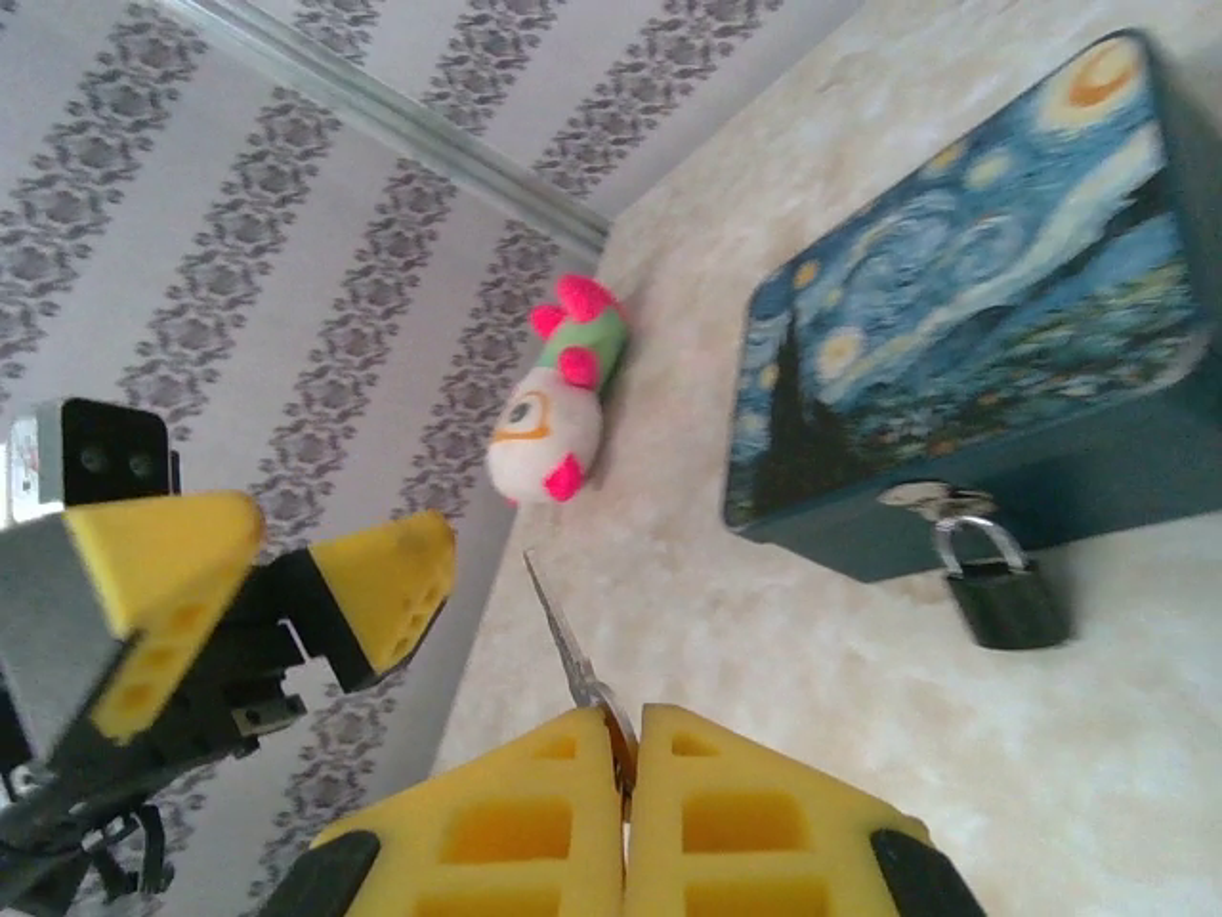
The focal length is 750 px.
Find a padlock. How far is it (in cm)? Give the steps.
Position in the image: (1012, 612)
Endpoints: (966, 516), (1032, 649)
Span in the image = √((1032 - 966)² + (649 - 516)²) = 148 px
True span ≈ 4.8 cm
Distance = focal length · true span / span in the image = 750 · 4.8 / 148 = 24.3 cm
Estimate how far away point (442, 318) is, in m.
0.817
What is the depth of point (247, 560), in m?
0.184
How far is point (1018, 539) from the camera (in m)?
0.257
